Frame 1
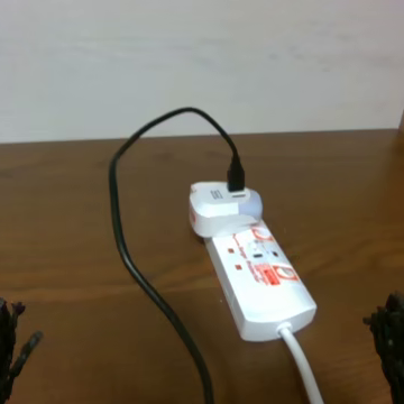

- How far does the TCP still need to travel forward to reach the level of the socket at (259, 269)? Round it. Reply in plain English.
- For the fingertips to be even with the socket at (259, 269), the arm must advance 19 cm.
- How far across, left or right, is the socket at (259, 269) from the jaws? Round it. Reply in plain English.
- The lateral offset of the socket at (259, 269) from the gripper fingertips is 6 cm to the right.
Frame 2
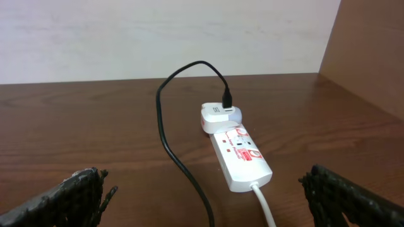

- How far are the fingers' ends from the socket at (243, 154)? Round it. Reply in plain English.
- Straight-line range from the fingertips to the socket at (243, 154): 23 cm.
